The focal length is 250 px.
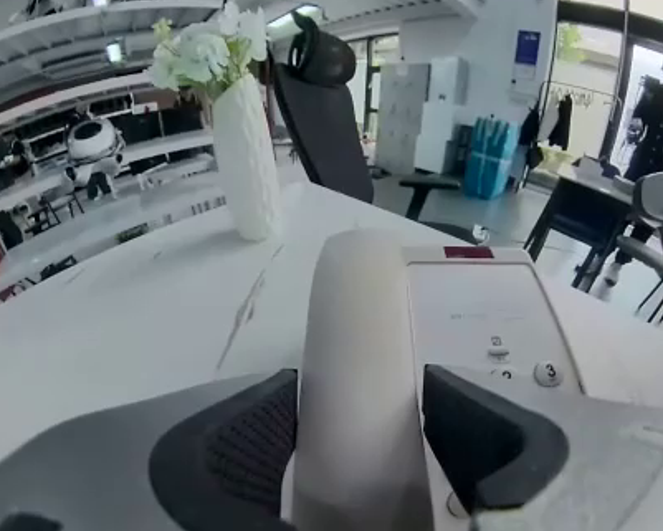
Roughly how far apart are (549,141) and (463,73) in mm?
1497

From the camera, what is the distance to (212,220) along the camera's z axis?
0.396 meters

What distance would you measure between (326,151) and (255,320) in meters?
0.492

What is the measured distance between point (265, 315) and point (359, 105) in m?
5.377

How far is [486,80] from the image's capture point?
2462 millimetres

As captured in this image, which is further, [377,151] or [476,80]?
[377,151]

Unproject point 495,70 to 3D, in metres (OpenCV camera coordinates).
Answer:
(2.133, -2.599, 2.316)

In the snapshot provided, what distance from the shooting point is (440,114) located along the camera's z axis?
2.839 metres

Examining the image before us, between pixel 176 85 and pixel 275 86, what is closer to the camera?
pixel 176 85

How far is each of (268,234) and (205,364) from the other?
0.608 ft

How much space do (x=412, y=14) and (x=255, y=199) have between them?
460.8 centimetres

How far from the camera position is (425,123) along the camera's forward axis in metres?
3.052

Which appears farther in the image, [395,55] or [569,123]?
[395,55]

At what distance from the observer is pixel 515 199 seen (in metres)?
2.461

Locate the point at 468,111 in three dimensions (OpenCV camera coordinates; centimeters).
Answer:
(194.9, -222.0, 287.4)

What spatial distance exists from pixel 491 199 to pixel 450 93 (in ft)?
5.251

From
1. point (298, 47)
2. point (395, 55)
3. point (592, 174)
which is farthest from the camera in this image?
point (395, 55)

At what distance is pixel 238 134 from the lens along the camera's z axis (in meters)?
0.244

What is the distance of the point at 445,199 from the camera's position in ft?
8.236

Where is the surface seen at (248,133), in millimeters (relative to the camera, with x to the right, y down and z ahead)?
(-93, -141, 246)

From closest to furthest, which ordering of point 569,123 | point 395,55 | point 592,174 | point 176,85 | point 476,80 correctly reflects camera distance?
point 176,85 < point 592,174 < point 569,123 < point 476,80 < point 395,55

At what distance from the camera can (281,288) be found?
25.5 cm

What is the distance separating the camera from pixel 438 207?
7.710 ft
